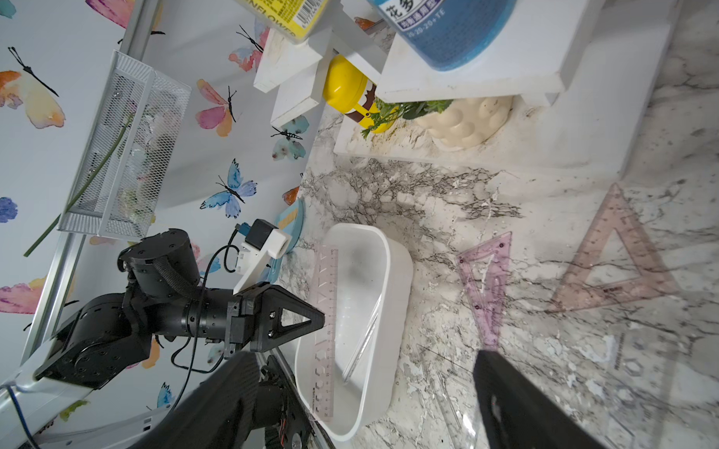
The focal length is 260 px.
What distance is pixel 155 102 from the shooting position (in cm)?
41.4

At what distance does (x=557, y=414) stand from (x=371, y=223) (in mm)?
384

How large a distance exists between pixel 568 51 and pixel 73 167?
28.50 inches

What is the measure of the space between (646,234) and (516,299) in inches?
4.28

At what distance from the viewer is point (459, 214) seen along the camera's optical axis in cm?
32.7

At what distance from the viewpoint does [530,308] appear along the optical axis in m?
0.25

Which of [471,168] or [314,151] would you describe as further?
[314,151]

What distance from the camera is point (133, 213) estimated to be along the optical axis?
0.43 metres

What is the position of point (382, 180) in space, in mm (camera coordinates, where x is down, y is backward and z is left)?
(-71, -450, -40)

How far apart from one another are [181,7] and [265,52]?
0.42 metres

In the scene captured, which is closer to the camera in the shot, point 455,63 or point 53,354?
point 455,63

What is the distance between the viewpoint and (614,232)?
0.712 ft

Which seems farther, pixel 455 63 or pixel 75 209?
pixel 75 209

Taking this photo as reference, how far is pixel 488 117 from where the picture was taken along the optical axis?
27.4cm

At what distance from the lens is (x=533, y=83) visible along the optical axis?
0.14m

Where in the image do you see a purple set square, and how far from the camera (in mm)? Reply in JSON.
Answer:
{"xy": [502, 268], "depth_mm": 275}

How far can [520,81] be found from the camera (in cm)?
14.4

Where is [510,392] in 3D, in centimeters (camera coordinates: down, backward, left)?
(4.5, -7.5, -4.3)

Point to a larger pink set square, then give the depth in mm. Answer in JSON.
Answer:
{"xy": [613, 297], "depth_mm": 209}
